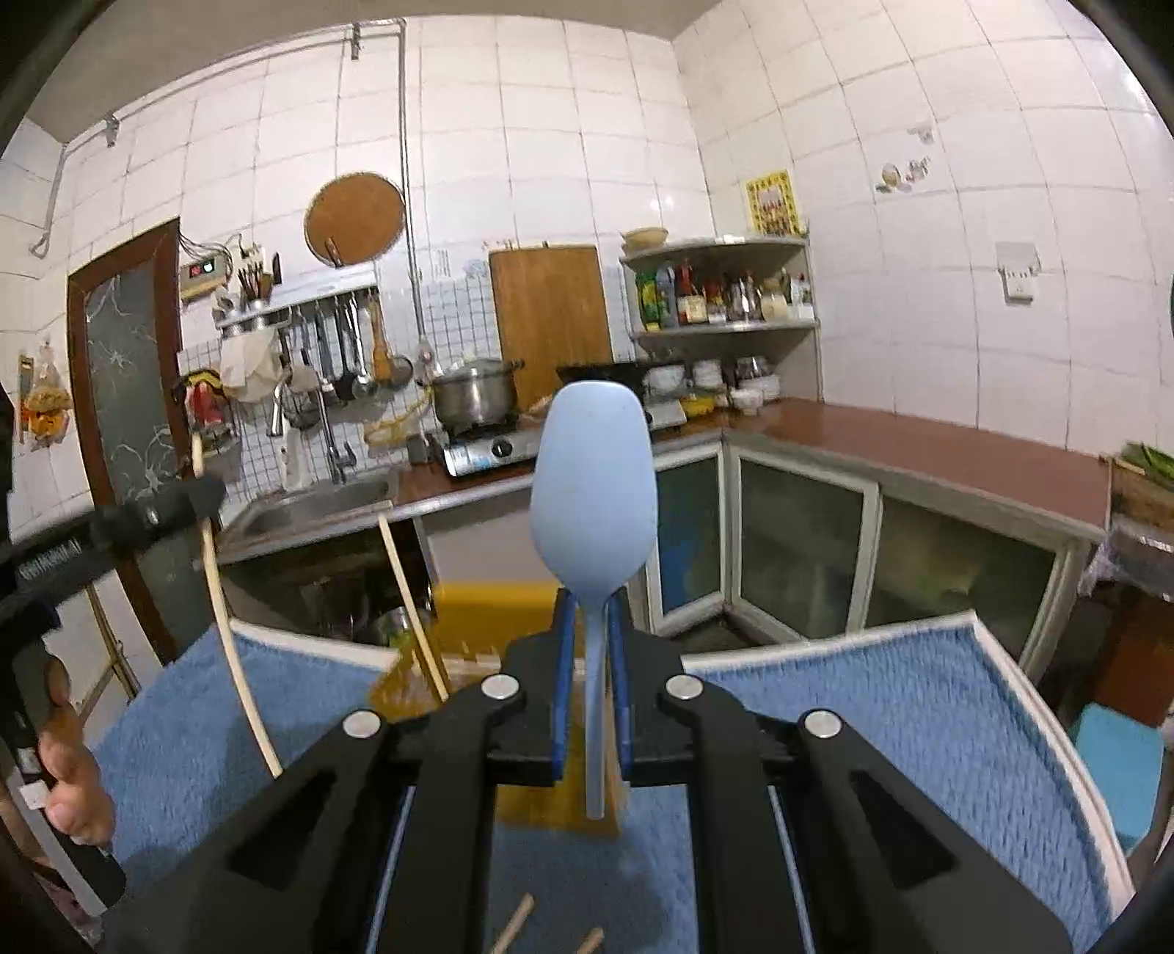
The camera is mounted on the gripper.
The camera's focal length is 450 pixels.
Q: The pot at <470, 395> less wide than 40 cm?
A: Yes
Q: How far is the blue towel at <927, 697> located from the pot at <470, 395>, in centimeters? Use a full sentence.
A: Going straight from the blue towel at <927, 697> to the pot at <470, 395> covers 117.8 cm.
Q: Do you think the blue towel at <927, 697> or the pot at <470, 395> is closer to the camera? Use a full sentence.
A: In the depth comparison of the blue towel at <927, 697> and the pot at <470, 395>, the closer one is the blue towel.
